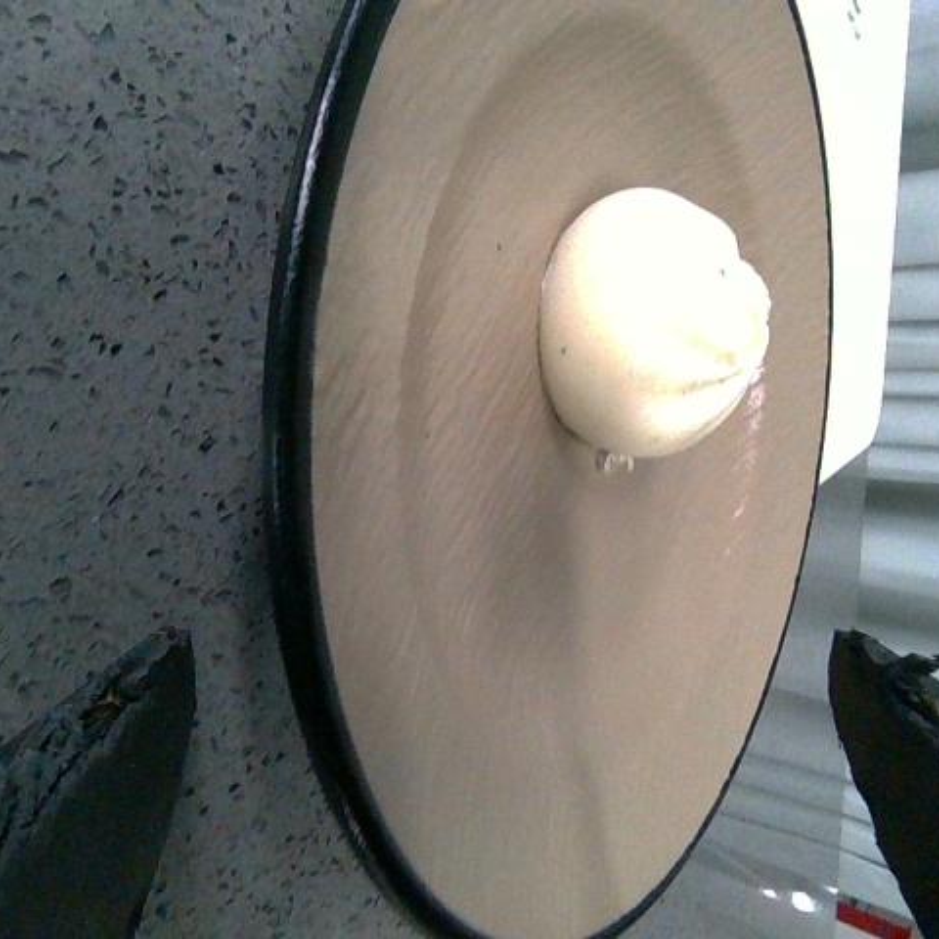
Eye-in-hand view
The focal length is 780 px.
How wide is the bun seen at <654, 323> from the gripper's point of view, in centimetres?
Roughly 4.6 centimetres.

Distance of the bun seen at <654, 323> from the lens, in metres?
That's 0.146 metres.

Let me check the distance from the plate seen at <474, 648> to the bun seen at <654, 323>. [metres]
I'd say 0.070 metres.

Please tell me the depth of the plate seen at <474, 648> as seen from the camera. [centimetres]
The camera is 15.0 centimetres from the plate seen at <474, 648>.

